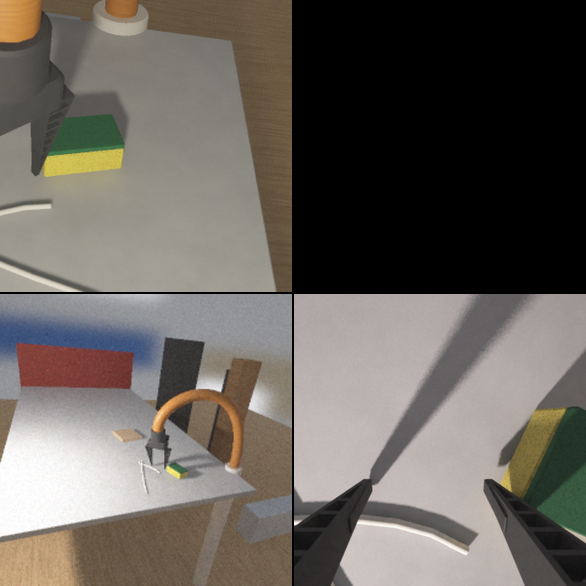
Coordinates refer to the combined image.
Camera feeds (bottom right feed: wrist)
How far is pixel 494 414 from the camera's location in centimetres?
14.6

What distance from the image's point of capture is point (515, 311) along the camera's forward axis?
0.142 meters

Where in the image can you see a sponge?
(572, 472)

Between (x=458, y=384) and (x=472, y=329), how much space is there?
0.034 metres

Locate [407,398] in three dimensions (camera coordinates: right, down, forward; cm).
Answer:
(-2.0, -2.6, 13.8)

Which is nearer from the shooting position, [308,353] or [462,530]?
[308,353]

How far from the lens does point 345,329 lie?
0.129 meters

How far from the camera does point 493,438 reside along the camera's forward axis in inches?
5.81

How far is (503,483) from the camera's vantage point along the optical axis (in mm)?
145

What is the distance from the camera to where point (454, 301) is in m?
0.136

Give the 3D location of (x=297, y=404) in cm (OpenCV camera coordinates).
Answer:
(-8.4, -2.1, 13.0)

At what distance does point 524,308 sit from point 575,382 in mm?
57

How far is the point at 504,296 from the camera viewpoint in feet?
0.460

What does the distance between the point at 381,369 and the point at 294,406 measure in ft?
0.183

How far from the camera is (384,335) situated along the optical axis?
0.436 feet

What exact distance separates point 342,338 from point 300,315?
26 mm
